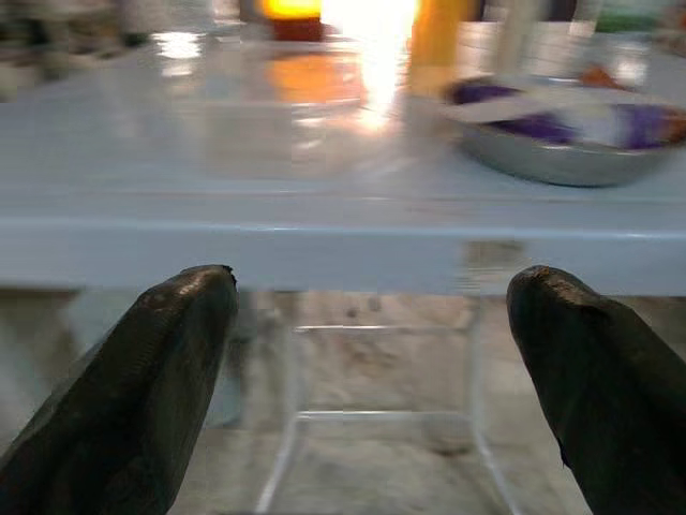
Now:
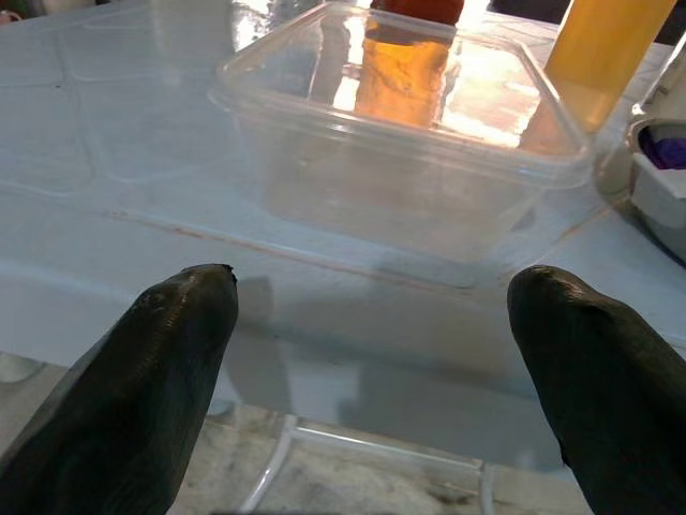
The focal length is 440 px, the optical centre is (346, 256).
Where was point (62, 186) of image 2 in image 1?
[74, 183]
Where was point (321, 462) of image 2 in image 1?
[330, 444]
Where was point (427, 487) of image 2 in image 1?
[428, 445]
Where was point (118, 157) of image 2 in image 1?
[104, 164]
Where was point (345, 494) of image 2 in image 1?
[357, 466]
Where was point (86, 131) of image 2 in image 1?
[79, 154]
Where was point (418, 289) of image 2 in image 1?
[298, 197]
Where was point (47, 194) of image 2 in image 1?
[66, 188]
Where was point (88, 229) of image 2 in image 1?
[96, 200]
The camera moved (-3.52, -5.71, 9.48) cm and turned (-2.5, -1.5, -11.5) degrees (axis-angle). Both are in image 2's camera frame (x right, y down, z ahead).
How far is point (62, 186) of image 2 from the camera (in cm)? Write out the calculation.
Match in image 1: (74, 183)
Lens distortion: small
Corrected for the turn = (74, 183) rotated by (2.5, 1.5, 11.5) degrees = (108, 113)
Shift in y = 113 - 186 = -73 px
Pixels from centre = 113 - 256 = -143 px
Depth = (focal length * move down - pixels from centre * move ahead) / shift = (440 * (-5.71) - (-143) * 9.48) / (-73) = (-2512.4 - (-1355.64)) / (-73) = -1156.76 / (-73) = 15.8 cm
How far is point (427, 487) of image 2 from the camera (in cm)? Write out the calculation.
Match in image 1: (428, 445)
Lens distortion: small
Corrected for the turn = (428, 445) rotated by (2.5, 1.5, 11.5) degrees = (401, 437)
Shift in y = 437 - 487 = -50 px
Pixels from centre = 437 - 256 = 181 px
Depth = (focal length * move down - pixels from centre * move ahead) / shift = (440 * (-5.71) - 181 * 9.48) / (-50) = (-2512.4 - 1715.88) / (-50) = -4228.28 / (-50) = 84.6 cm
